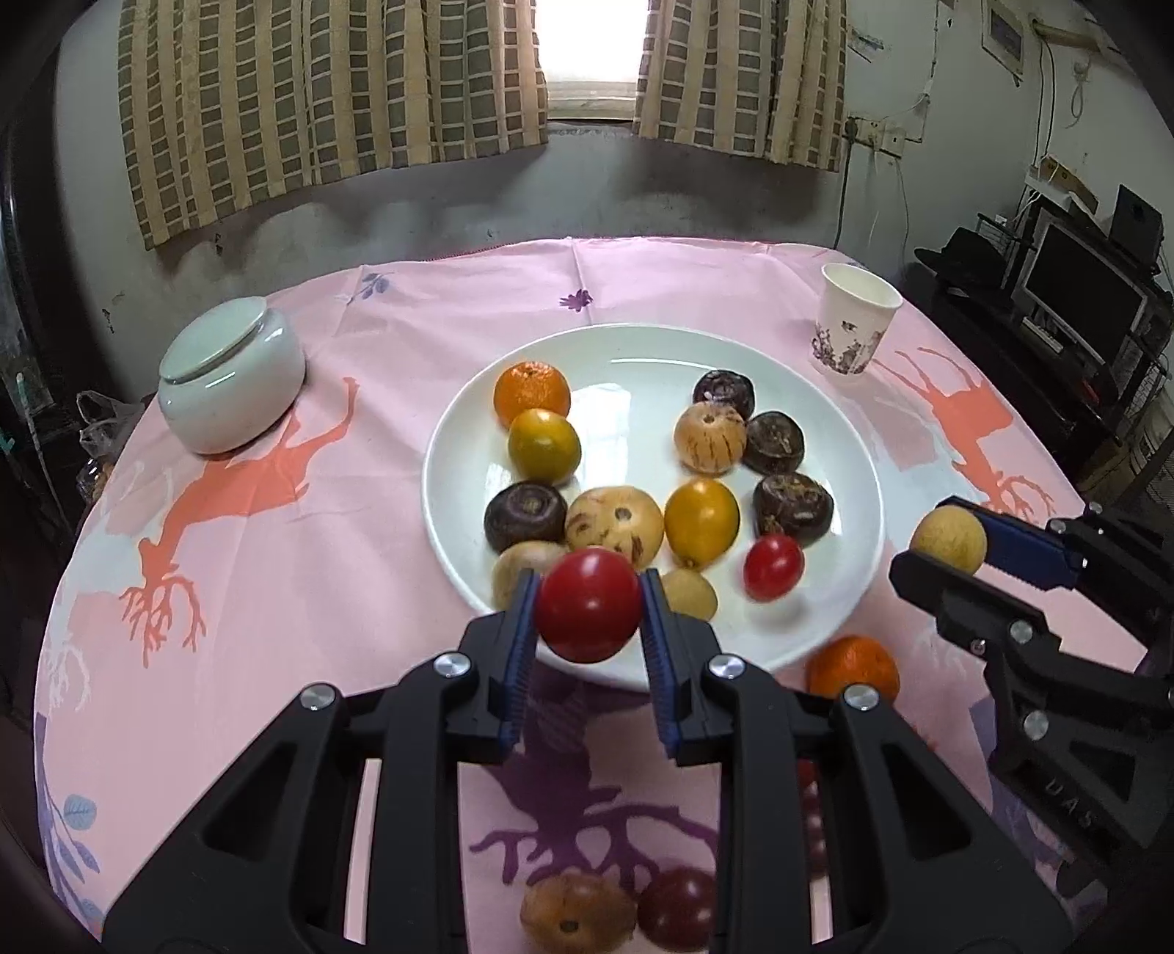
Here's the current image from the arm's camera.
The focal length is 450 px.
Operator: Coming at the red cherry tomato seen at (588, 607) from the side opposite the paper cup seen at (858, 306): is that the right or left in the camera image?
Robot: left
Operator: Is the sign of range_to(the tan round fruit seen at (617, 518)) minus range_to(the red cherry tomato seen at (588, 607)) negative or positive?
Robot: positive
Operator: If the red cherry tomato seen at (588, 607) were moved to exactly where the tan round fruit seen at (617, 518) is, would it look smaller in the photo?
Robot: yes
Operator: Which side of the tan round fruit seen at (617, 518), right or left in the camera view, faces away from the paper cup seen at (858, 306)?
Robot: left
